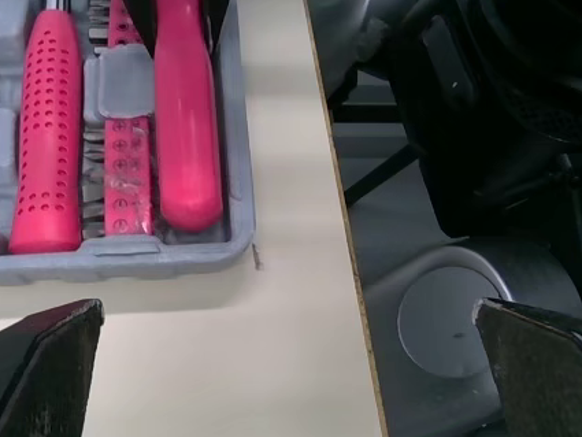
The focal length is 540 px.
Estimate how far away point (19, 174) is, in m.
0.183
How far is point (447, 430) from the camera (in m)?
0.292
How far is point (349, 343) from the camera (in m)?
0.193
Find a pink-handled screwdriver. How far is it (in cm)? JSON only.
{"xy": [45, 225], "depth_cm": 17.2}
